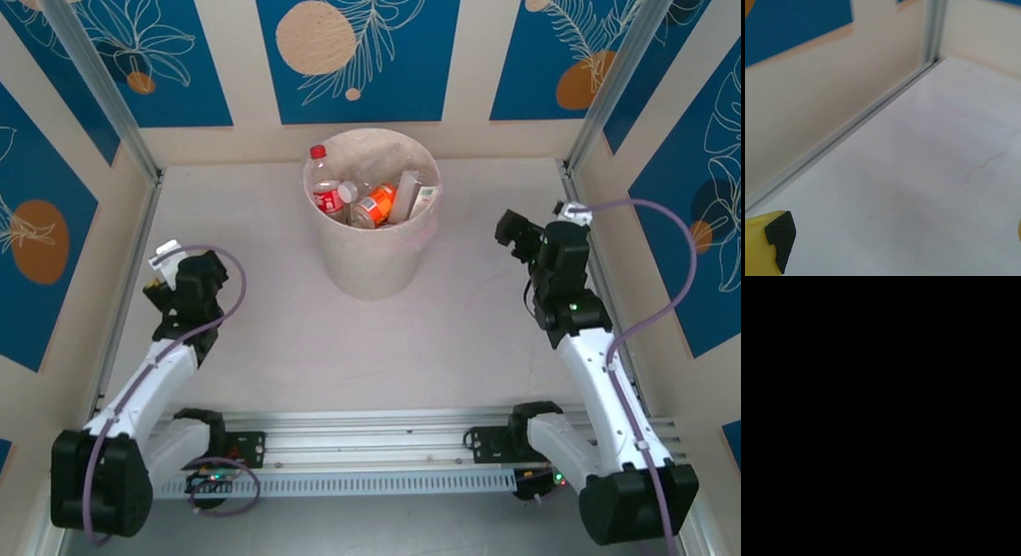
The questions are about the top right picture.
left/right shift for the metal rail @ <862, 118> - 76 millimetres to the left.
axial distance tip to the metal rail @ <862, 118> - 318 millimetres.
